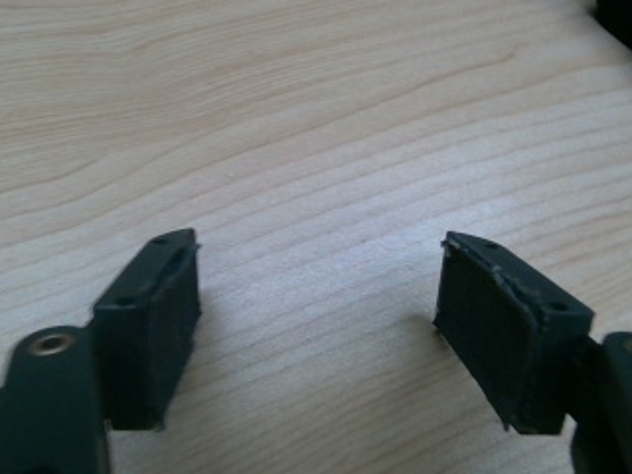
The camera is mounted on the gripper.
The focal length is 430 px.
Operator: Report the depth value at the surface at (273, 427). In centimeters, please.
Robot: 9.4
Operator: how much deeper in the frame is the surface at (265, 143) than the surface at (52, 338)
In centimeters, please.
Robot: 7.5
Operator: Quick one: the surface at (147, 401) or the surface at (583, 194), which is farther out from the camera?
Robot: surface at (583, 194)
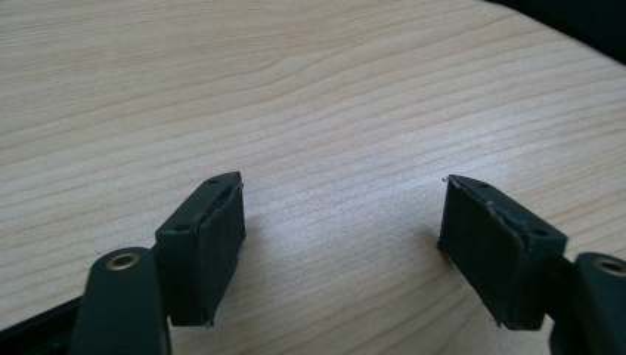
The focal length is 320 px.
Operator: Report the depth value at the surface at (169, 271). In centimeters, please.
Robot: 6.4
Operator: how much deeper in the frame is the surface at (505, 71) than the surface at (6, 230)
In centimeters, please.
Robot: 3.9
Operator: Quick one: the surface at (461, 187) or the surface at (117, 136), which is farther out from the camera?
Robot: surface at (117, 136)
